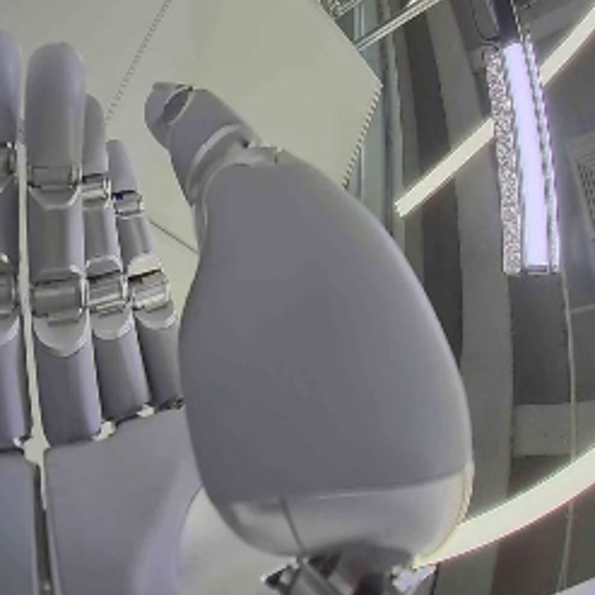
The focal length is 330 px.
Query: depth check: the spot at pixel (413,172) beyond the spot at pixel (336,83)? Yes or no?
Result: Yes.
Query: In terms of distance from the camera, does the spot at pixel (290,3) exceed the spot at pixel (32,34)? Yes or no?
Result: Yes.
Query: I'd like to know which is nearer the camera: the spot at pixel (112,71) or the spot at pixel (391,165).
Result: spot at pixel (112,71)
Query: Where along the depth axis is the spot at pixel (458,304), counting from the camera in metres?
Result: 2.38
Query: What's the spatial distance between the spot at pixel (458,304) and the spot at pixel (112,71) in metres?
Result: 2.48
